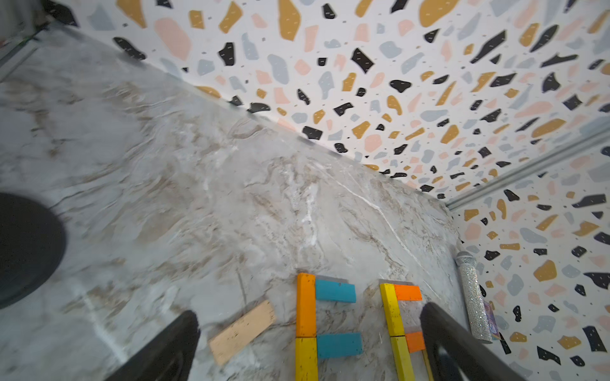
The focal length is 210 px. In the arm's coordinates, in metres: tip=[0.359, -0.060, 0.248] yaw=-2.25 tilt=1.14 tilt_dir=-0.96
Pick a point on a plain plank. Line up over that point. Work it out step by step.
Plain plank: at (229, 342)
Spot straight below the gripper: (203, 340)
Gap right in the picture: about 0.029 m
Gap up in the picture: about -0.001 m
Picture right, in the arm's axes = (cos(yaw), sin(yaw)) = (cos(-2.25), sin(-2.25)) = (-0.628, -0.778)
Picture up, in the arm's axes = (-sin(yaw), cos(yaw)) = (0.778, -0.628)
Move = gap right * picture right + gap up * picture up = 0.029 * (-0.628, -0.778) + (-0.001) * (0.778, -0.628) = (-0.019, -0.022) m
Target = tip + move = (0.359, -0.060) + (-0.019, -0.022) = (0.340, -0.082) m
Length of the move = sqrt((-0.019)^2 + (-0.022)^2) = 0.029 m
Lined up to begin with (within 0.02 m)? 0.029 >= 0.02, so no
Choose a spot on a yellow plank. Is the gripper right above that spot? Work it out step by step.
Yellow plank: at (388, 292)
Spot straight below the gripper: (203, 340)
Gap right in the picture: about 0.341 m
Gap up in the picture: about 0.082 m
Picture right, in the arm's axes = (cos(yaw), sin(yaw)) = (cos(-2.25), sin(-2.25)) = (-0.628, -0.778)
Picture up, in the arm's axes = (-sin(yaw), cos(yaw)) = (0.778, -0.628)
Move = gap right * picture right + gap up * picture up = 0.341 * (-0.628, -0.778) + 0.082 * (0.778, -0.628) = (-0.150, -0.317) m
Target = tip + move = (0.359, -0.060) + (-0.150, -0.317) = (0.209, -0.377) m
Length of the move = sqrt((-0.150)^2 + (-0.317)^2) = 0.351 m
Lined up (within 0.02 m)? 0.351 >= 0.02, so no
